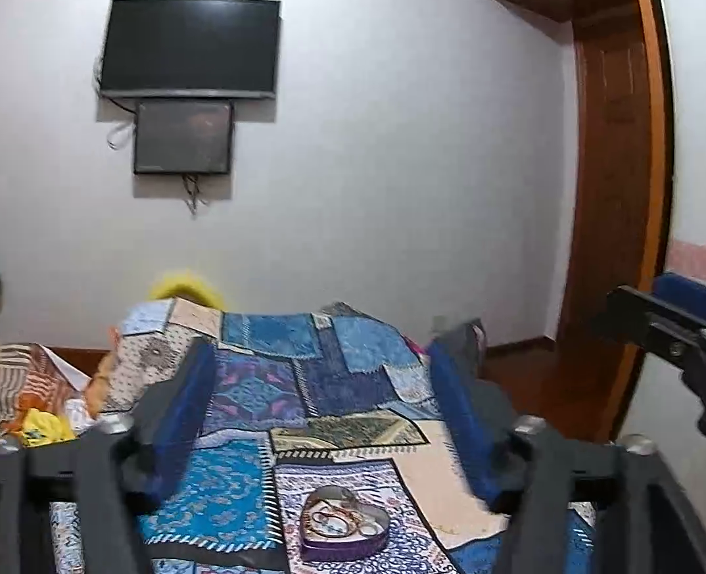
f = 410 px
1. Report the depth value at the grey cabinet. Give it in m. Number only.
not in this picture
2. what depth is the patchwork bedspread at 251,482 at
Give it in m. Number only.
0.48
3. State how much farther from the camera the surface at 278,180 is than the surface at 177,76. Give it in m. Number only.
0.31
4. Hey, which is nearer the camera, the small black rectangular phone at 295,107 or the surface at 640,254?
not found
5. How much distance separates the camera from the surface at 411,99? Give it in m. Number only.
1.68
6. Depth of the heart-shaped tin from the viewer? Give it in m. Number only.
0.38
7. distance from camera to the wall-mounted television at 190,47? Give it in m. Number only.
1.26
